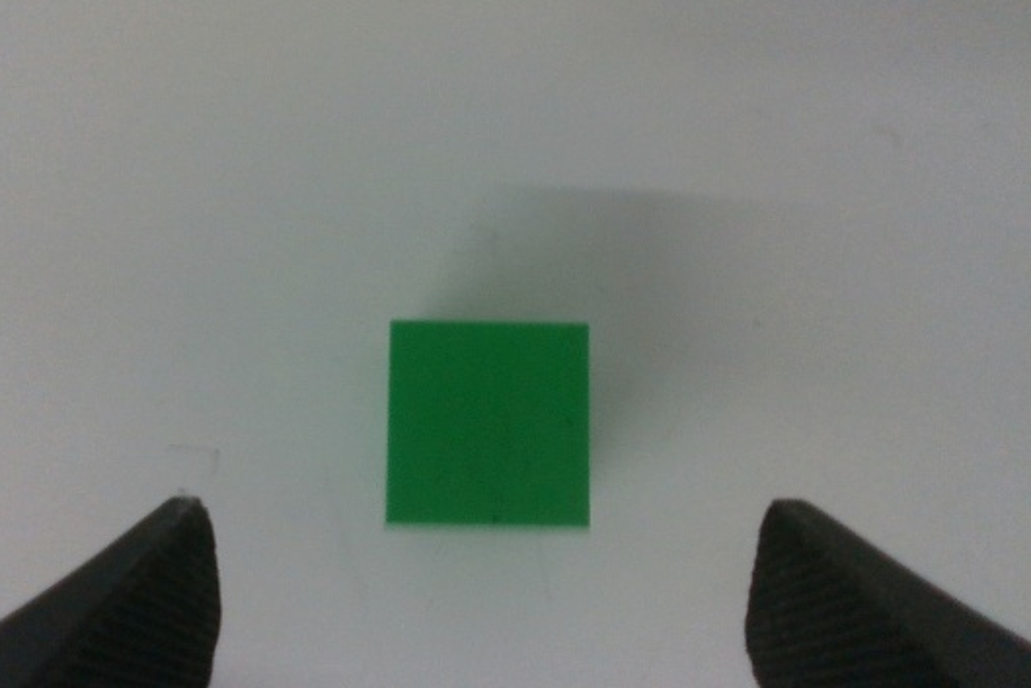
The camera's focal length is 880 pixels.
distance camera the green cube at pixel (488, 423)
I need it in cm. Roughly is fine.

I'd say 22 centimetres.

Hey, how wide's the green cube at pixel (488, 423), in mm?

That'd be about 49 millimetres.

